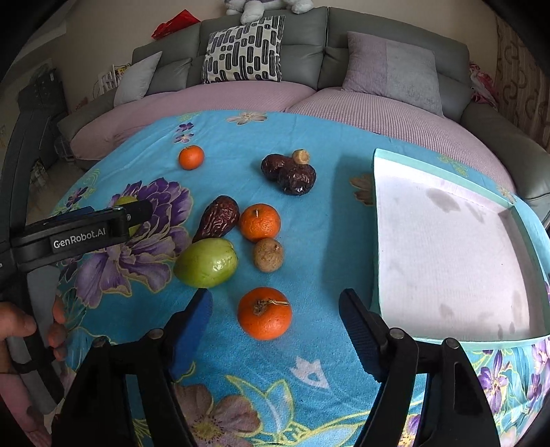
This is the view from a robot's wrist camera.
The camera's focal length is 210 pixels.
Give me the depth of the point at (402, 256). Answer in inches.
About 6.5 in.
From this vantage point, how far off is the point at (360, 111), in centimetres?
The depth is 43.0 cm.
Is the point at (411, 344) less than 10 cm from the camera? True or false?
True.
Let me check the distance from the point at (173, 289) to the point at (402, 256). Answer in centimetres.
About 20.2 cm.
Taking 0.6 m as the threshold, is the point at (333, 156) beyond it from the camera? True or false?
False.
